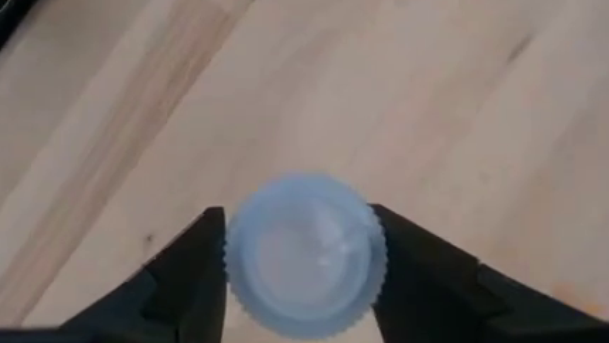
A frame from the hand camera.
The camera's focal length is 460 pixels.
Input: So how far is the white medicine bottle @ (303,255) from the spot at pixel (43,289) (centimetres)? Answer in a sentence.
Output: distance from the white medicine bottle @ (303,255) to the spot at pixel (43,289) is roughly 21.8 cm
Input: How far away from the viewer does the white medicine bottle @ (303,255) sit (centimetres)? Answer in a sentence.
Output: From where the picture was taken, the white medicine bottle @ (303,255) is about 8.9 cm away.
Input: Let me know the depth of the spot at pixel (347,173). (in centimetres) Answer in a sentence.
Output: The estimated depth of the spot at pixel (347,173) from the camera is 26.2 cm.
